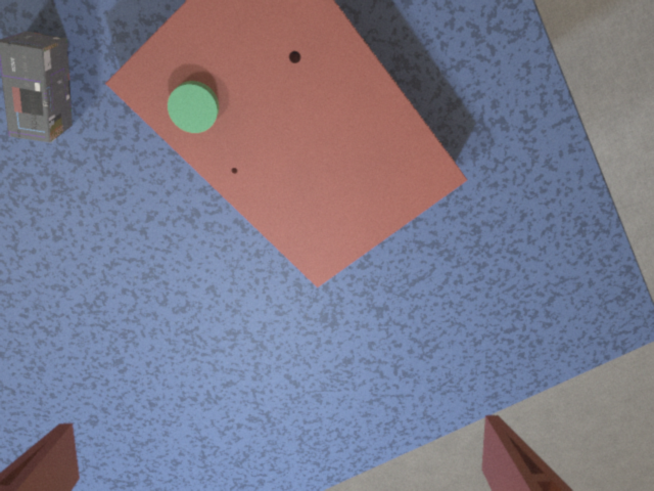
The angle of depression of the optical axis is 60 degrees.
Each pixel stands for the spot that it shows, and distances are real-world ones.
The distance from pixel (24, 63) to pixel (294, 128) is 17.4 cm.
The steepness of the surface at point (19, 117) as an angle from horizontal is 0 degrees.
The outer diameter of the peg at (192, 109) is 3.2 cm.
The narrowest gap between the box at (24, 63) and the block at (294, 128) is 3.5 cm.
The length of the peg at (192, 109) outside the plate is 1.0 cm.
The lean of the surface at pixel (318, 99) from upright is 90 degrees.
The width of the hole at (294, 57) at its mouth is 0.8 cm.
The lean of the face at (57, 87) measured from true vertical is 0 degrees.
